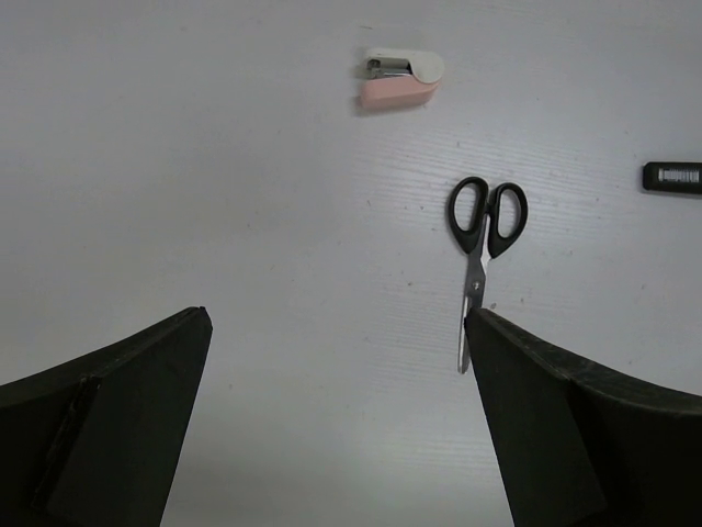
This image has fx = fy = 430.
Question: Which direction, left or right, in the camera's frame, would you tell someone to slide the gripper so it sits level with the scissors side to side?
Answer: right

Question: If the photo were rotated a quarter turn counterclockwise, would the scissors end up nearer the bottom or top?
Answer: top

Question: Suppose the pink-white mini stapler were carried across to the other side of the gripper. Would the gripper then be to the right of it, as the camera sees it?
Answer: yes

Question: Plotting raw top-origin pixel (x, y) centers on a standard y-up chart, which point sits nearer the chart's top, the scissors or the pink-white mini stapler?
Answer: the scissors

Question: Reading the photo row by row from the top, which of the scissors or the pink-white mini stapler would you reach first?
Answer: the pink-white mini stapler

